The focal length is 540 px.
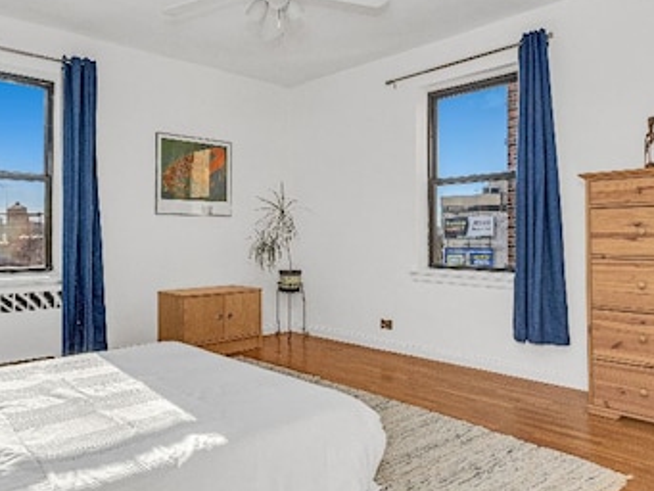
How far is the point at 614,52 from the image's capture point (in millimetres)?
3976

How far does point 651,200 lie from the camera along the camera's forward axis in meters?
3.42

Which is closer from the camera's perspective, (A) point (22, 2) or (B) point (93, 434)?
(B) point (93, 434)

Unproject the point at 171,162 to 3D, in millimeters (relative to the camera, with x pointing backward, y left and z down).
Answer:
(-4880, 1489, -792)

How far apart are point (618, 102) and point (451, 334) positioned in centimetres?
208

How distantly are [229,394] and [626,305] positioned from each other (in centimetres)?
248

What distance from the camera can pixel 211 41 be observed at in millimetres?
4472

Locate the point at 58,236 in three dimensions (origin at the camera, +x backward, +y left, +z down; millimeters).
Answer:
(-4085, 2213, -68)

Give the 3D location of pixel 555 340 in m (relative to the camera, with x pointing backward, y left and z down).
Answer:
(-4.11, -1.52, 0.65)

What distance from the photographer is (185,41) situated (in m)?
4.43

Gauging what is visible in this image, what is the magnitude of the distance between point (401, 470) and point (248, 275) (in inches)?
132

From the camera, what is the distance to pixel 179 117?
16.2 ft

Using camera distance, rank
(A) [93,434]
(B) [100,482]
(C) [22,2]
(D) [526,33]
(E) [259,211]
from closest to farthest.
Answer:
(B) [100,482] → (A) [93,434] → (C) [22,2] → (D) [526,33] → (E) [259,211]

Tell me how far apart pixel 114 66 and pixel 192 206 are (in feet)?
4.82

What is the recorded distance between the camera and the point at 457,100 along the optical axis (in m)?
4.93

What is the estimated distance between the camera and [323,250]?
574cm

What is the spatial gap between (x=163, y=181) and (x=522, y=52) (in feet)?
10.1

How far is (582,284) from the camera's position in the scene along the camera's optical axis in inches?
162

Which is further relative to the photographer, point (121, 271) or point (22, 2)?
point (121, 271)

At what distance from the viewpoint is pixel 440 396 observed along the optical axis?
12.5 feet

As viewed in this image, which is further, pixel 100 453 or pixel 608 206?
pixel 608 206

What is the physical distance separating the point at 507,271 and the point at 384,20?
2199mm

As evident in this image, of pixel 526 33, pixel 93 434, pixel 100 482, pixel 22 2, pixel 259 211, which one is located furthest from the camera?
pixel 259 211
